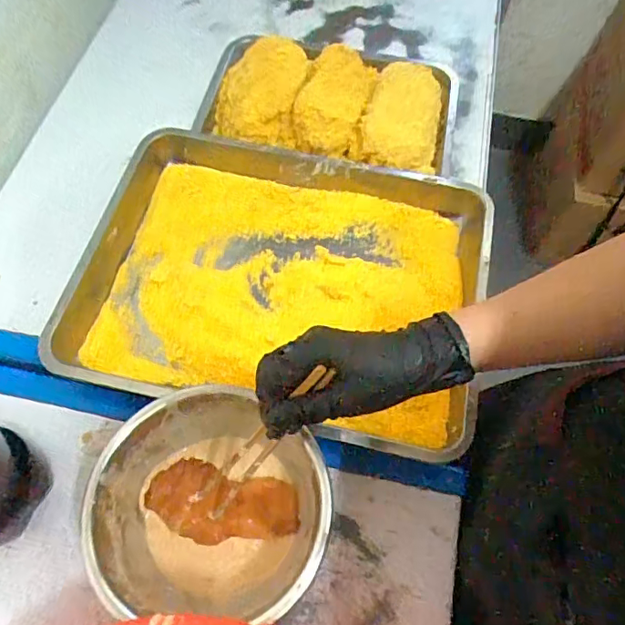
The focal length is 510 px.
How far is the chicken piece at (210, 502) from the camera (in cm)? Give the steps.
Opposite edges: (146, 489), (299, 526)
True size ≈ 15.0 cm
Apparent size = sqrt((299 - 146)^2 + (526 - 489)^2) = 157 px
Distance = focal length * true size / apparent size = 510 * 15.0 / 157 = 48.7 cm
